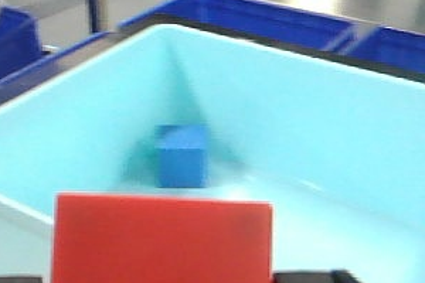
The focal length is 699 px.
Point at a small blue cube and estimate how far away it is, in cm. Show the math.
Pixel: (181, 155)
Edges: (155, 157), (207, 157)
Apparent size = 207 - 155 = 52 px
True size: about 3.7 cm
Distance = focal length * true size / apparent size = 699 * 3.7 / 52 = 49.7 cm
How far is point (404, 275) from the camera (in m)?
0.42
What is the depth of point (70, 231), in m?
0.11
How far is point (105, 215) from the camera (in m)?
0.11
